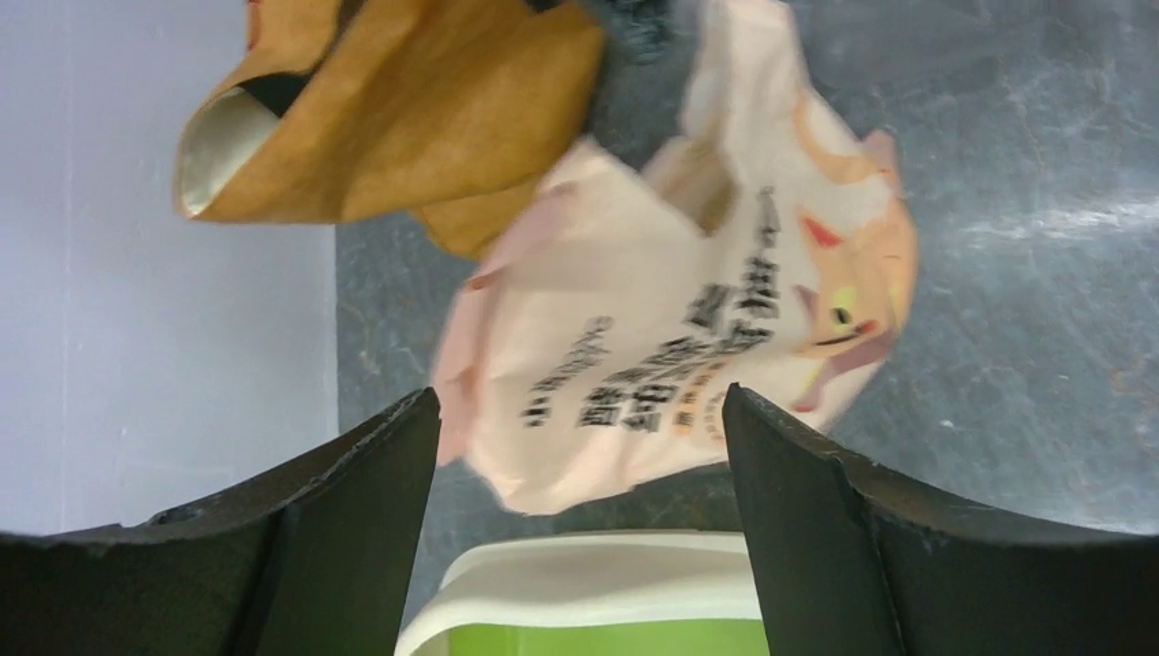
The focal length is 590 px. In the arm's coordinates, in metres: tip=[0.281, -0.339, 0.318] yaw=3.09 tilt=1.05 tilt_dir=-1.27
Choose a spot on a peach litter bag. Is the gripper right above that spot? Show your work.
Peach litter bag: pixel (701, 274)
Spot straight below the gripper: (811, 380)
Error right in the image ≈ 0.000 m
Error up in the image ≈ 0.046 m
Image right, in the arm's axes = (cos(yaw), sin(yaw)) = (cos(3.09), sin(3.09)) = (-0.999, 0.052)
Image up, in the arm's axes = (-sin(yaw), cos(yaw)) = (-0.052, -0.999)
Move = error right * image right + error up * image up = 0.000 * (-0.999, 0.052) + 0.046 * (-0.052, -0.999) = (-0.002, -0.046) m
Target = tip + move = (0.281, -0.339) + (-0.002, -0.046) = (0.279, -0.385) m
Length of the move = sqrt((-0.002)^2 + (-0.046)^2) = 0.046 m
Lined up (within 0.02 m)? 0.046 >= 0.02, so no
